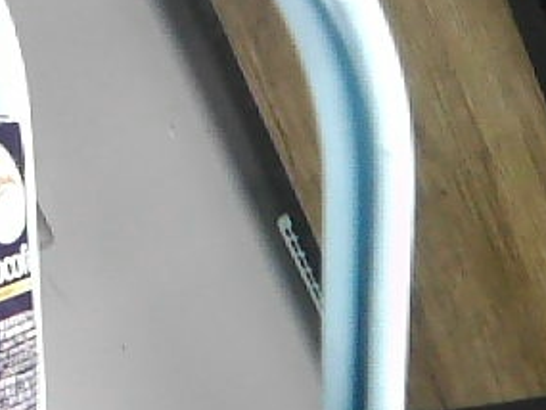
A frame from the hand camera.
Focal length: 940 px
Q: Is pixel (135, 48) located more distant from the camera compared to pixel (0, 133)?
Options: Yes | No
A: Yes
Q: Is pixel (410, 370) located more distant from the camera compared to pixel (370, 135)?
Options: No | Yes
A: Yes
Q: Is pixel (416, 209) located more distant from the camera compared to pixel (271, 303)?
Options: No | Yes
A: No
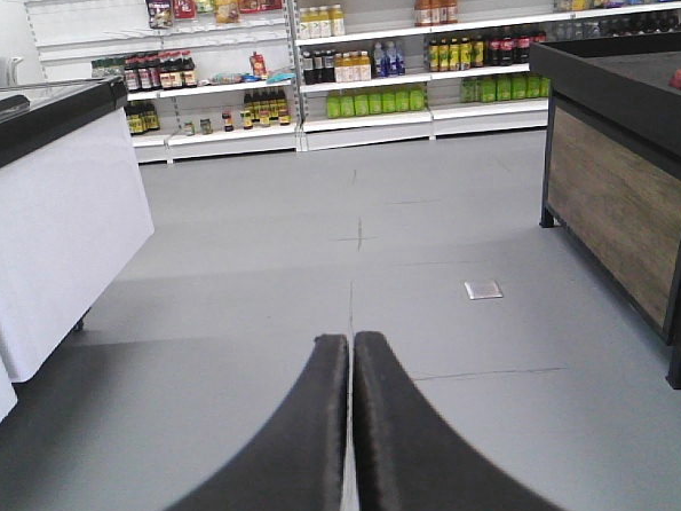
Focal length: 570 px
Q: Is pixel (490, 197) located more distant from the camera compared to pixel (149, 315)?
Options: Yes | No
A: Yes
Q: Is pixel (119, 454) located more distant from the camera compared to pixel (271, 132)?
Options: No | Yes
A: No
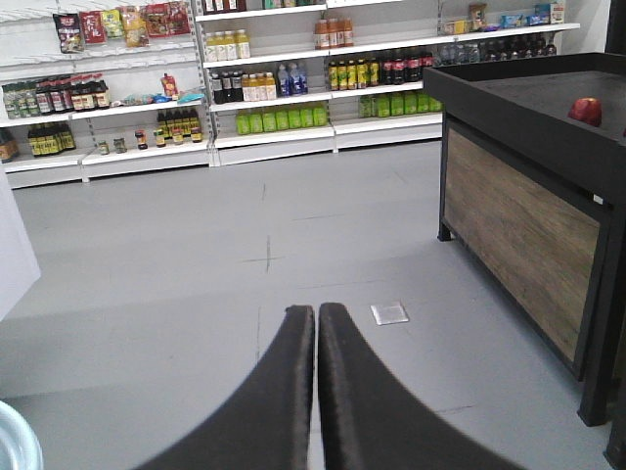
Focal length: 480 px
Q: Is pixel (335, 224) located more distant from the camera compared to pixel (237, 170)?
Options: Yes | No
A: No
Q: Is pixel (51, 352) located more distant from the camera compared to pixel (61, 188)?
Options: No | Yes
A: No
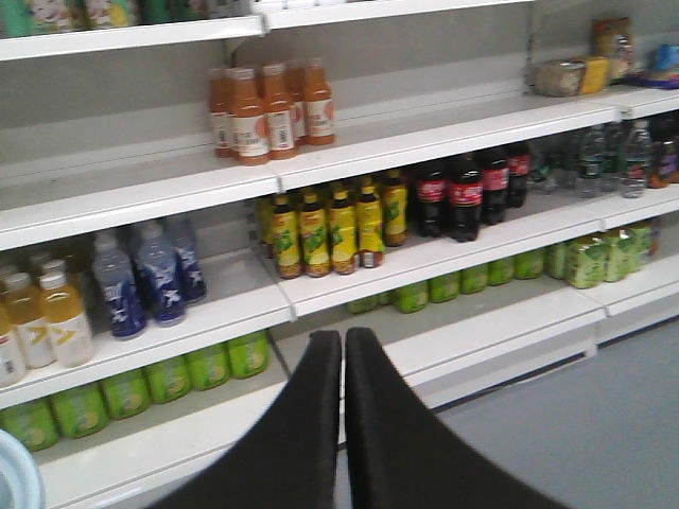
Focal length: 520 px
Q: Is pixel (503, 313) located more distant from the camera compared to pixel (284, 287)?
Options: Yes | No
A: Yes
